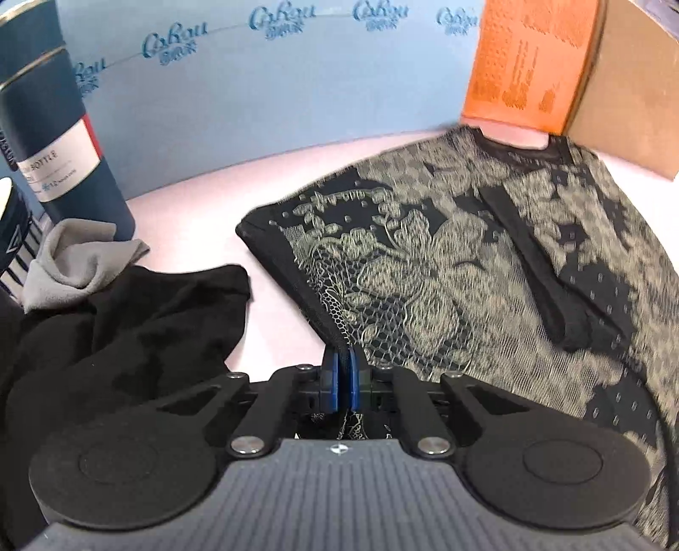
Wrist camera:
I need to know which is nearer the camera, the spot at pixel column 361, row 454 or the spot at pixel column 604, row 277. the spot at pixel column 361, row 454
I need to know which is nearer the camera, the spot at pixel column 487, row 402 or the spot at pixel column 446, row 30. the spot at pixel column 487, row 402
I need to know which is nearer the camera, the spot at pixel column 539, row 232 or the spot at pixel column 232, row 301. the spot at pixel column 232, row 301
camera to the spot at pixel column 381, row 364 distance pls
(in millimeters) about 176 millimeters
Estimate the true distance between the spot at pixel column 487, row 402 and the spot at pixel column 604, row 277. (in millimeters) about 243 millimeters
